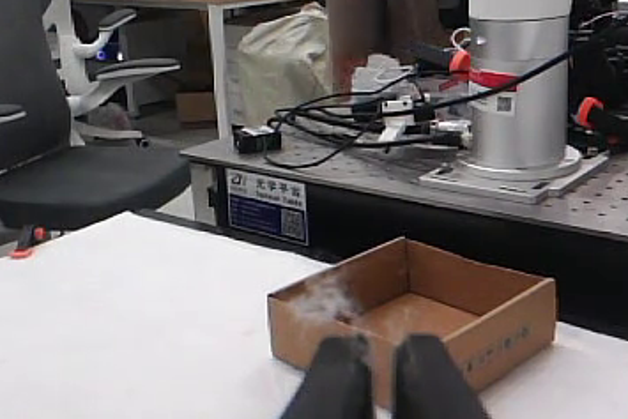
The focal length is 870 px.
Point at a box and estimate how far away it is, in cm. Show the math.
Pixel: (499, 331)
Endpoints: (271, 343), (555, 294)
Span in the image = √((555 − 271)² + (343 − 294)²) = 288 px
Physical span ≈ 21.2 cm
Depth = focal length × physical span ÷ span in the image = 870 × 21.2 ÷ 288 = 64.0 cm
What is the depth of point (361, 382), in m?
0.107
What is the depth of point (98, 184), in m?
2.080
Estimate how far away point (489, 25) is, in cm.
83.3
